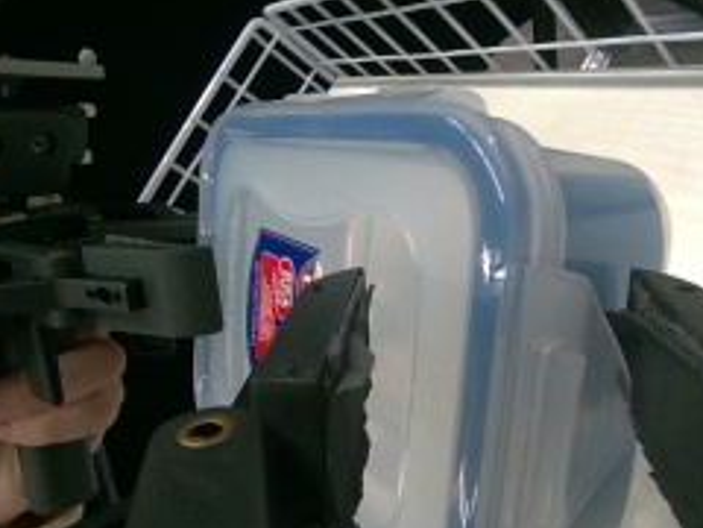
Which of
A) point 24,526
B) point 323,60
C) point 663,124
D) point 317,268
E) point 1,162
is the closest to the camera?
point 317,268

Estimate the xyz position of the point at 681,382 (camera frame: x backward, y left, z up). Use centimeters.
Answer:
(-7.2, -4.0, -1.4)

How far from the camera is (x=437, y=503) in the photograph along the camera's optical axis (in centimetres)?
8.2

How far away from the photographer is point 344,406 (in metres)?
0.074

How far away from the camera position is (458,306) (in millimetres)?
79

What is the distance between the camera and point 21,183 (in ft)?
0.789

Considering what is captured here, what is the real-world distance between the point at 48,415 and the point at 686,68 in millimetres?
239

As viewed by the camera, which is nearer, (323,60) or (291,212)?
(291,212)

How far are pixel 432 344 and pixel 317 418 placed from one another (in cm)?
2.2

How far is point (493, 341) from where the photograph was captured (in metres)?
0.074

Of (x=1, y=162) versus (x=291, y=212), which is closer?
(x=291, y=212)

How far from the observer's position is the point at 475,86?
25.4 cm

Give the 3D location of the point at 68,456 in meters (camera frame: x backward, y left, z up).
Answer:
(-0.255, 0.105, -0.073)

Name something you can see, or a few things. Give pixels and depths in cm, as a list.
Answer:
- box (411, 300): 8.8 cm

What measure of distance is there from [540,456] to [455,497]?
0.040 feet

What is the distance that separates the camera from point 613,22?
0.186 metres

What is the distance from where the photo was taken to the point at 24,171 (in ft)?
0.787
